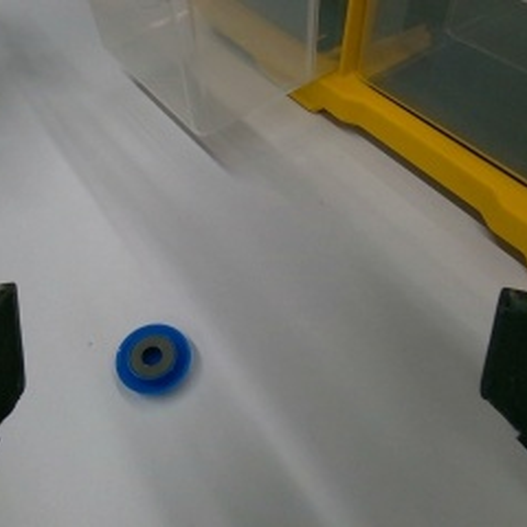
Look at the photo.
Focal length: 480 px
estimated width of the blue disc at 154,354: 0.03 metres
